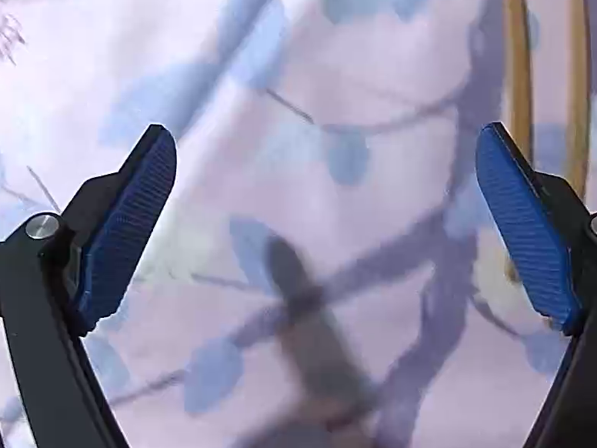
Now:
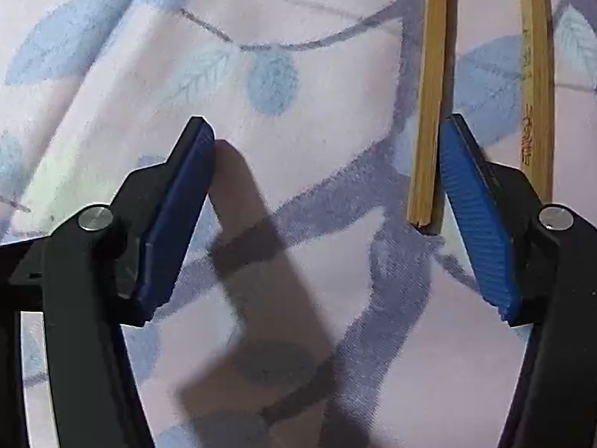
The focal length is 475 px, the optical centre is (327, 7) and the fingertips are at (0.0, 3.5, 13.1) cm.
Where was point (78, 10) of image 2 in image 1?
[167, 80]
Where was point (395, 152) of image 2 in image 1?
[447, 219]
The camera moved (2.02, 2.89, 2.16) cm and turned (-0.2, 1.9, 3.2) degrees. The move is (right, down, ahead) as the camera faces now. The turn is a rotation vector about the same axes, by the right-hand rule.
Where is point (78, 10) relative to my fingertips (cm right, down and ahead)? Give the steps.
Same point in image 1: (167, 80)
Lens distortion: too large to triangulate
Estimated depth ≈ 14.2 cm
Right of the camera ≈ -8.3 cm
Down from the camera ≈ 0.1 cm
Offset = (right, down, depth) - fingertips = (-8.3, 0.1, 14.2) - (0.0, 3.5, 13.1) = (-8.3, -3.4, 1.1) cm
Is that point where the fingertips would close? no
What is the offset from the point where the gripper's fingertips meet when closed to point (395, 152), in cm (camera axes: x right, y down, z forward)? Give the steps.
Same point in image 1: (447, 219)
Lens distortion: too large to triangulate
Estimated depth ≈ 12.3 cm
Right of the camera ≈ 1.8 cm
Down from the camera ≈ 3.9 cm
Offset = (right, down, depth) - fingertips = (1.8, 3.9, 12.3) - (0.0, 3.5, 13.1) = (1.8, 0.4, -0.8) cm
Is that point where the fingertips would close? yes
